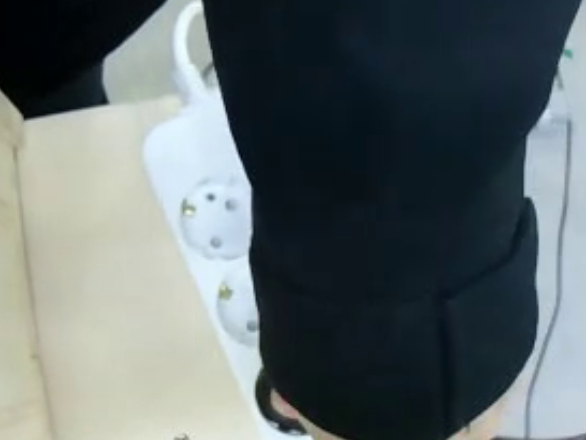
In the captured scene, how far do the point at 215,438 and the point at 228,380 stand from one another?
2.9 centimetres

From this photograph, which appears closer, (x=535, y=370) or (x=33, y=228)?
(x=33, y=228)

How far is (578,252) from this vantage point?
1.379 meters

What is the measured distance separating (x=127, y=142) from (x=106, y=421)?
5.41 inches

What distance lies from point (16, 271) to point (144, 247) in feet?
0.211

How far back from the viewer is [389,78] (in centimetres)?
15.4

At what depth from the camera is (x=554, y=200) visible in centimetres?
139.2

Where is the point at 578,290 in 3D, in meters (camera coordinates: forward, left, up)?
(1.367, -0.524, -0.129)

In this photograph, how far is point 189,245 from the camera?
33.7cm

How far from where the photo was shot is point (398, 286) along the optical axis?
194 millimetres

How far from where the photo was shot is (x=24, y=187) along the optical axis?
0.377m

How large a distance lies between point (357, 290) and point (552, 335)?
1.254 meters

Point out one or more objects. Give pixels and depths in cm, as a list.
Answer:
- power strip (217, 228): 33.9 cm

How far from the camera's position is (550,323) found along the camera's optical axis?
4.442 feet

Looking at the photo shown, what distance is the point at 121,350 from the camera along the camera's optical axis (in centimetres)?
37.0

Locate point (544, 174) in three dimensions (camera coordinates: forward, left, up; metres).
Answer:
(1.398, -0.465, 0.087)
